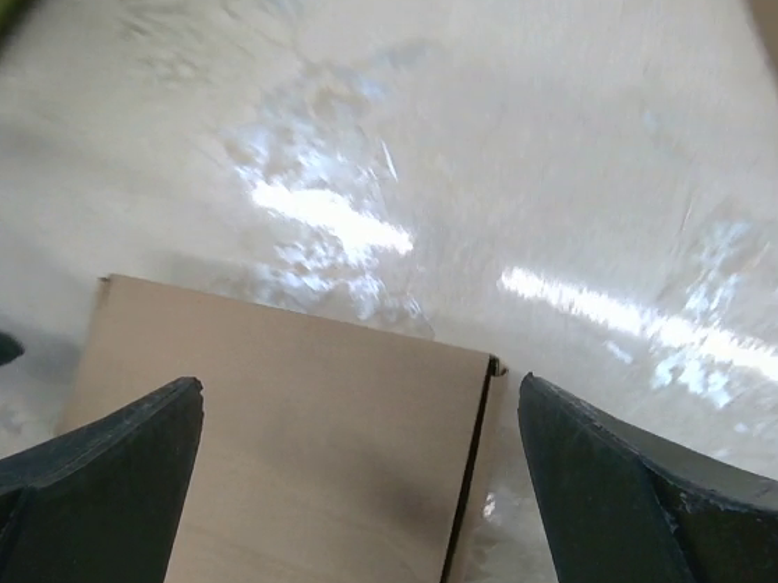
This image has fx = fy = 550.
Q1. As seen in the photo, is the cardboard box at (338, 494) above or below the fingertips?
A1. below

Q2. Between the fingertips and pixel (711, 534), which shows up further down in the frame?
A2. pixel (711, 534)

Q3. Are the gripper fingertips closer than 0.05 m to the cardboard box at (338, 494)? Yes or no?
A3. no

